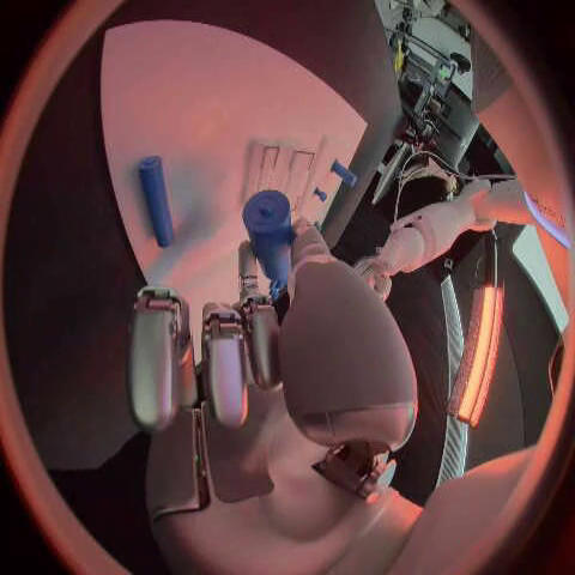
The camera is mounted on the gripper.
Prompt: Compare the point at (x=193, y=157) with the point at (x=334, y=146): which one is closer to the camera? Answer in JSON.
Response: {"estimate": "point at (x=193, y=157)"}

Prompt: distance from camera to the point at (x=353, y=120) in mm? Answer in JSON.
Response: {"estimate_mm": 201}

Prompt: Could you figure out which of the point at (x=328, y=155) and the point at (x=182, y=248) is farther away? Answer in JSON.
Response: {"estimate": "point at (x=328, y=155)"}

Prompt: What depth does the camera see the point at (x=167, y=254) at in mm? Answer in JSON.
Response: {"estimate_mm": 118}

